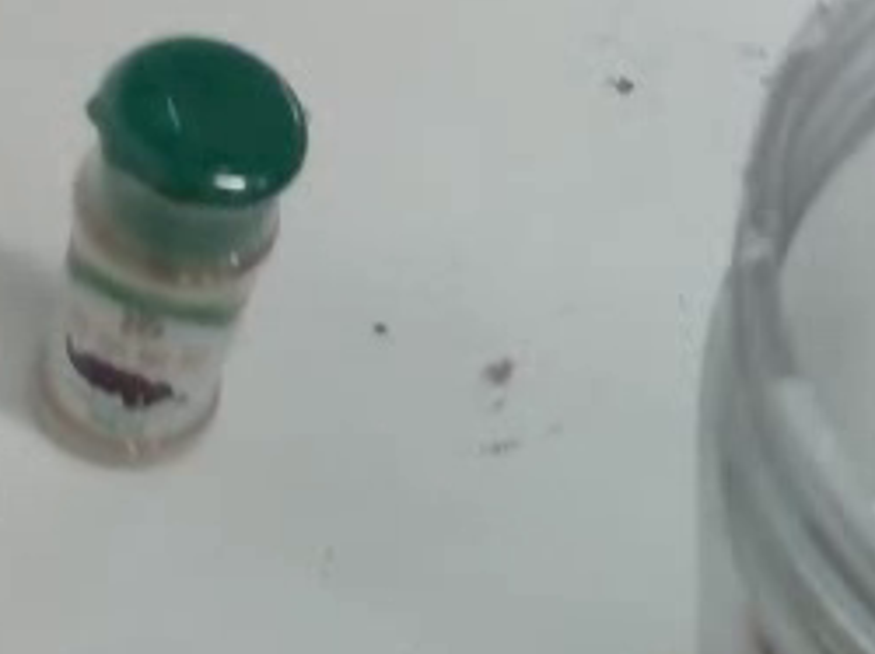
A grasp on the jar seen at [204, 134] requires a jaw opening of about 3.4cm.
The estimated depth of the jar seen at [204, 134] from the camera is 37.8cm.
